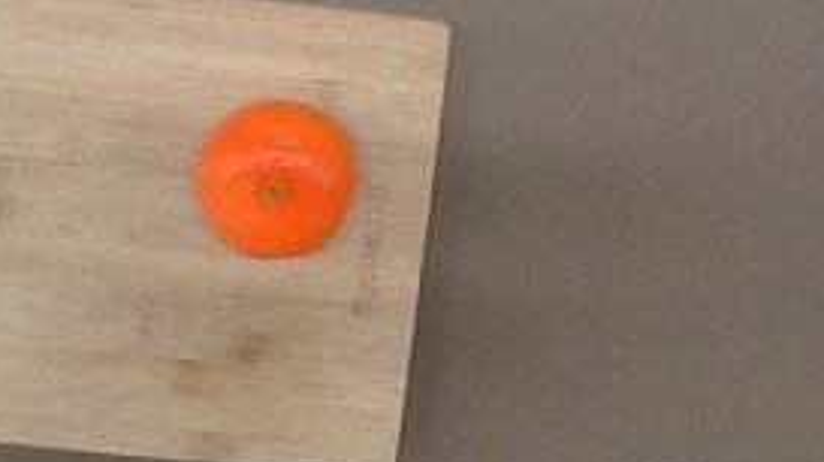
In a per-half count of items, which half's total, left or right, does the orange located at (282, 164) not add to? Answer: Right
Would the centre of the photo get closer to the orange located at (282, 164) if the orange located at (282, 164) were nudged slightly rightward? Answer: Yes
